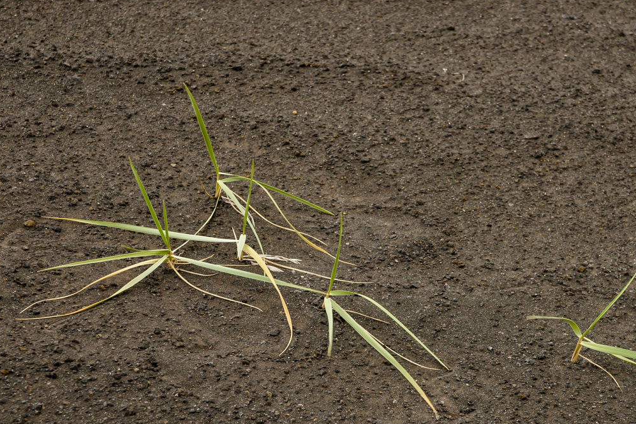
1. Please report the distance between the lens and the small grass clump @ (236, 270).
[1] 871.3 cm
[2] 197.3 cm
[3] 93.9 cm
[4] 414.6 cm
[3] 93.9 cm
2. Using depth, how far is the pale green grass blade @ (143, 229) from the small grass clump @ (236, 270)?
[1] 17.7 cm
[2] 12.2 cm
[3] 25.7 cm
[2] 12.2 cm
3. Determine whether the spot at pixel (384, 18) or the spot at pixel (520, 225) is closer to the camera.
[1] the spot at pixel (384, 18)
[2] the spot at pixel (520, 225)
[2] the spot at pixel (520, 225)
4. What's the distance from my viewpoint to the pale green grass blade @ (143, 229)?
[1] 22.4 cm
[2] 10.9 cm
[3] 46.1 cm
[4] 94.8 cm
[4] 94.8 cm
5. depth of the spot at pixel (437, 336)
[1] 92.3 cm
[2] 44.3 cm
[1] 92.3 cm
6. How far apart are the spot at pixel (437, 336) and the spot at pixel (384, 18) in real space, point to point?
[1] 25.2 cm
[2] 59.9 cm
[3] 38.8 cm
[2] 59.9 cm
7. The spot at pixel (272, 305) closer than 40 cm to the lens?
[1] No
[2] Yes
[1] No
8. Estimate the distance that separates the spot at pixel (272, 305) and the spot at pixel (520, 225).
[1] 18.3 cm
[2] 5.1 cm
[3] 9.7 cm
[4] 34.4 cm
[4] 34.4 cm
